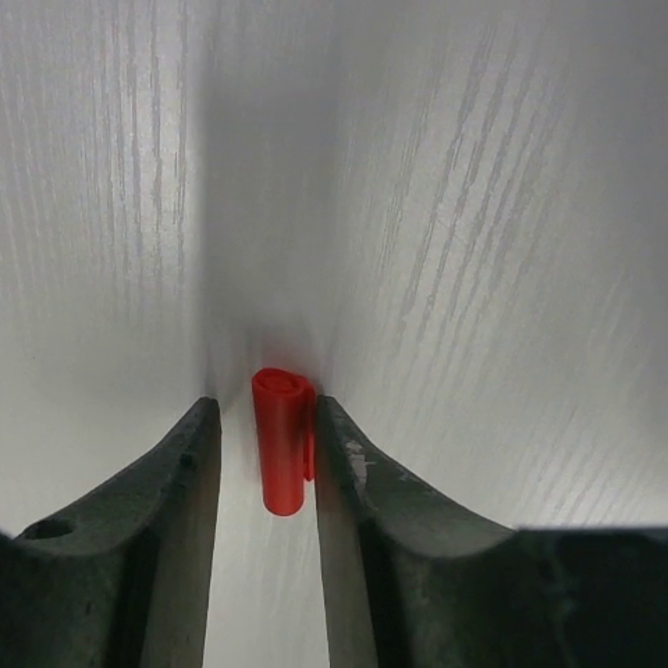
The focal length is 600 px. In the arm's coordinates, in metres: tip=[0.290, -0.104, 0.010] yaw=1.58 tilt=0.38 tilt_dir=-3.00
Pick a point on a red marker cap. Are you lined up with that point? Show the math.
Red marker cap: at (285, 393)
Going straight down, the gripper lands at: (265, 410)
Offset right in the image ≈ 0.005 m
Offset up in the image ≈ 0.009 m
Image right, in the arm's axes = (cos(yaw), sin(yaw)) = (cos(1.58), sin(1.58)) = (-0.009, 1.000)
Image up, in the arm's axes = (-sin(yaw), cos(yaw)) = (-1.000, -0.009)
Move = offset right * image right + offset up * image up = 0.005 * (-0.009, 1.000) + 0.009 * (-1.000, -0.009) = (-0.009, 0.005) m
Goal = tip + move = (0.290, -0.104) + (-0.009, 0.005) = (0.281, -0.099) m
Length of the move = sqrt((-0.009)^2 + 0.005^2) = 0.010 m
Lined up (within 0.02 m)? 0.010 < 0.02, so yes
